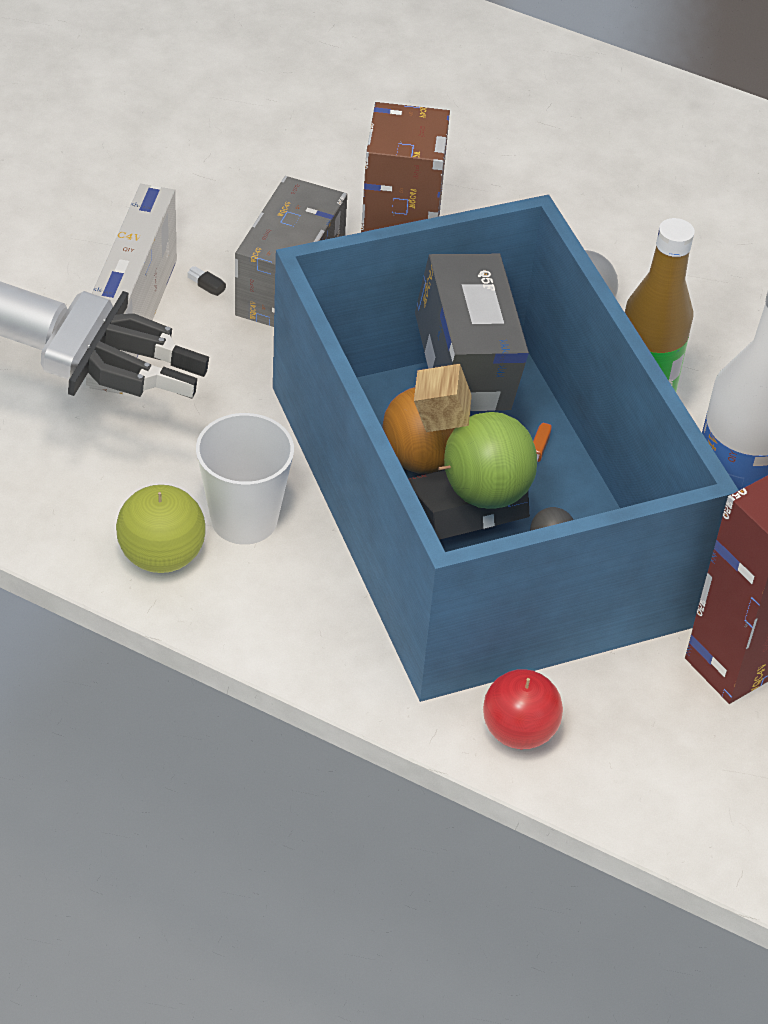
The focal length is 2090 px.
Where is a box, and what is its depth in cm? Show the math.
Position in the image: (473, 325)
Edges: (452, 254), (491, 410)
Apparent size = sqrt((491 - 452)^2 + (410 - 254)^2) = 161 px
Physical size: about 14.3 cm
Depth = focal length * physical size / apparent size = 2090 * 14.3 / 161 = 185.6 cm
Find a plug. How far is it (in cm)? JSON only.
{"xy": [542, 439], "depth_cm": 189.4}
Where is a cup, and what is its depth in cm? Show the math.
Position in the image: (244, 460)
Edges: (237, 413), (264, 539)
Apparent size = sqrt((264 - 237)^2 + (539 - 413)^2) = 129 px
Physical size: about 11.2 cm
Depth = focal length * physical size / apparent size = 2090 * 11.2 / 129 = 181.5 cm
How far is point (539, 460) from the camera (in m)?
1.89
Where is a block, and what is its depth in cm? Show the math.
Position in the image: (442, 398)
Edges: (437, 367), (447, 428)
Apparent size = sqrt((447 - 437)^2 + (428 - 367)^2) = 62 px
Physical size: about 5.2 cm
Depth = focal length * physical size / apparent size = 2090 * 5.2 / 62 = 175.3 cm
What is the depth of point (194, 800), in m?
2.37
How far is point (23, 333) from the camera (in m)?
1.77
